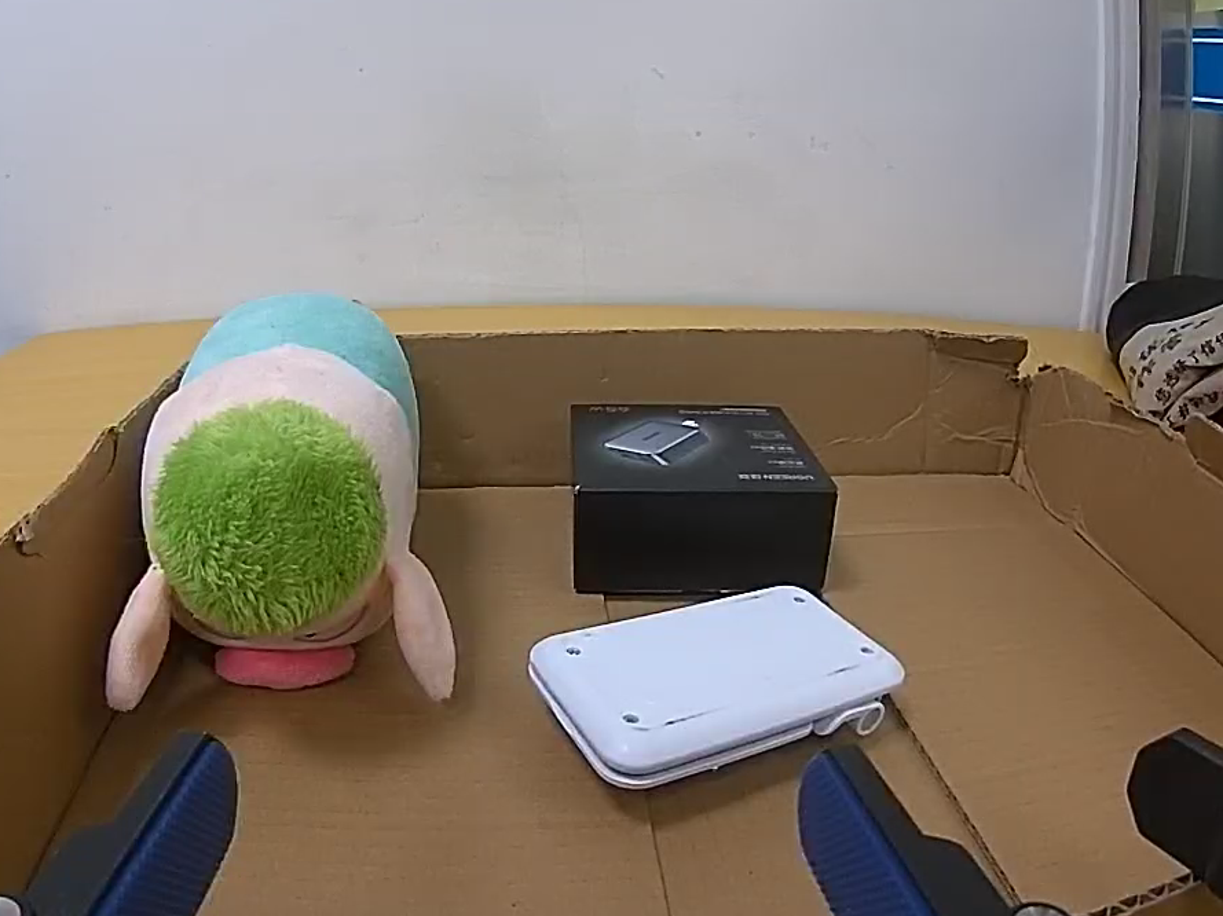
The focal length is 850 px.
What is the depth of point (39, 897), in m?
0.071
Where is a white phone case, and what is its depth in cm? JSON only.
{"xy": [666, 695], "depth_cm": 22.5}
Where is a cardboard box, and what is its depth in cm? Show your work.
Pixel: (683, 497)
Opposite edges: (572, 499), (835, 499)
Apparent size = 835 - 572 = 263 px
True size ≈ 9.9 cm
Distance = focal length · true size / apparent size = 850 · 9.9 / 263 = 32.0 cm
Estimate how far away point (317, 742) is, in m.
0.244
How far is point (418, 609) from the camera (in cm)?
24.5
